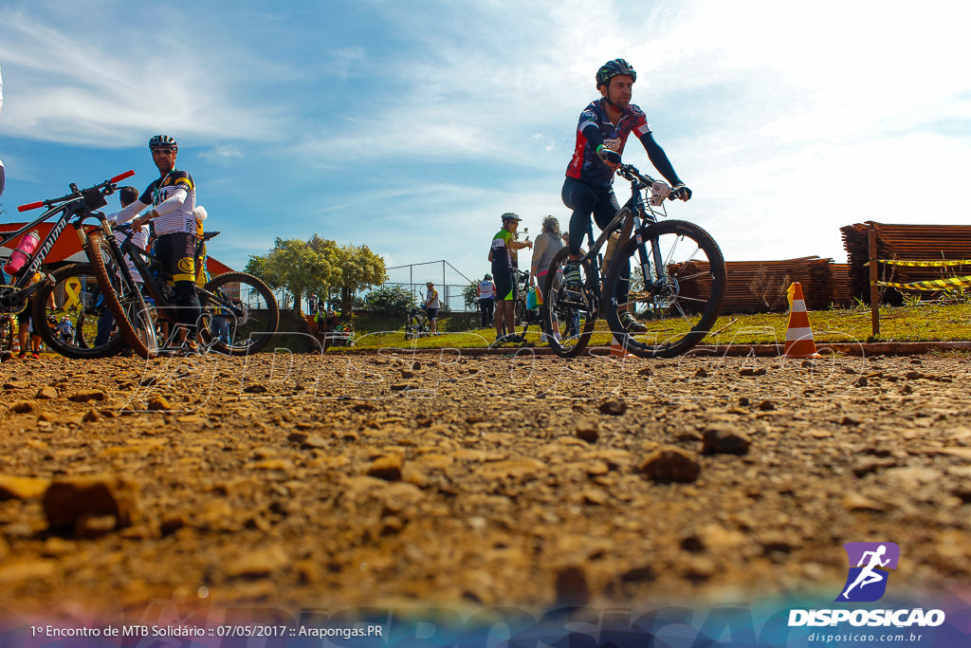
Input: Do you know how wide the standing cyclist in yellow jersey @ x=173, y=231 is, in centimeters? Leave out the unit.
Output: 54.6
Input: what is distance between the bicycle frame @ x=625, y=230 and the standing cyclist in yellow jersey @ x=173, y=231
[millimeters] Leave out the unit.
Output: 3190
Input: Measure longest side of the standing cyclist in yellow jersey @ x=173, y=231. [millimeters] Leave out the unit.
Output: 1576
